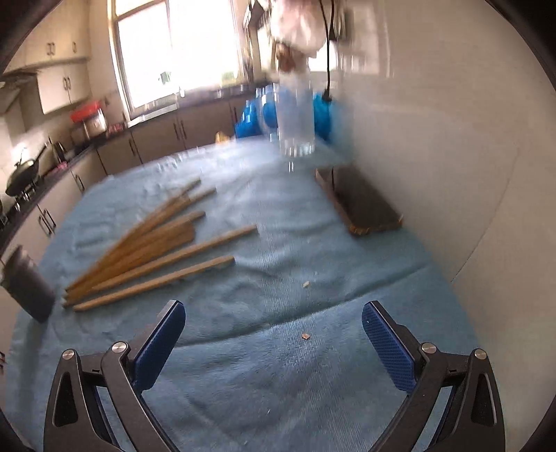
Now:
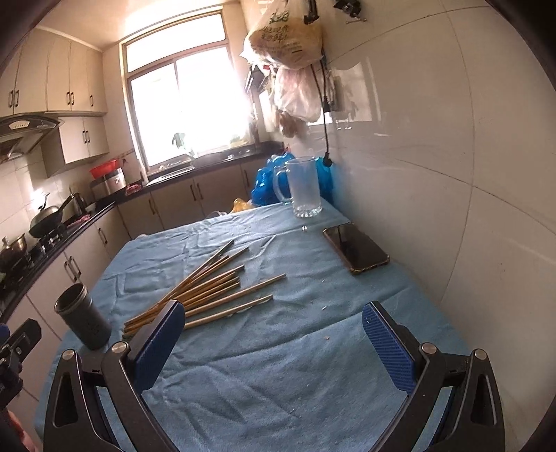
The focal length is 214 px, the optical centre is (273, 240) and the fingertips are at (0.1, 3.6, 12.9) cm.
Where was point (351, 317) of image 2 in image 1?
[346, 305]
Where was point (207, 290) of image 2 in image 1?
[154, 245]
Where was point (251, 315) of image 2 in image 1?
[200, 284]
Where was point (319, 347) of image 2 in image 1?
[291, 353]
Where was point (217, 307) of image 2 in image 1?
[160, 269]
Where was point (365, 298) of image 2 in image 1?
[367, 276]
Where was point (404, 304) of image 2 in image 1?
[420, 293]
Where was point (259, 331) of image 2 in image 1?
[208, 311]
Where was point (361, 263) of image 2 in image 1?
[364, 221]
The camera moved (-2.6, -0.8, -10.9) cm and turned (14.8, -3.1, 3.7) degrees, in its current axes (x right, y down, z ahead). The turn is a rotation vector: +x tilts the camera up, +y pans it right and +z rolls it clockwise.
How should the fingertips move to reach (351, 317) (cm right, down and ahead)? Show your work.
Same point in image 1: (346, 305)
Lens distortion: too large to triangulate
Depth by eye ≈ 26.3 cm
Right of the camera ≈ 10.6 cm
Down from the camera ≈ 10.5 cm
From the fingertips = (right, down, depth) - fingertips = (10.6, 10.5, 26.3) - (0.1, 3.6, 12.9) = (10.5, 6.9, 13.4) cm
Between the fingers? no
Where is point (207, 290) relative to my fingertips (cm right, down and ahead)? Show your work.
Same point in image 1: (154, 245)
Lens distortion: too large to triangulate
Depth by eye ≈ 36.2 cm
Right of the camera ≈ -11.8 cm
Down from the camera ≈ 9.0 cm
From the fingertips = (right, down, depth) - fingertips = (-11.8, 9.0, 36.2) - (0.1, 3.6, 12.9) = (-11.9, 5.4, 23.3) cm
Between the fingers? no
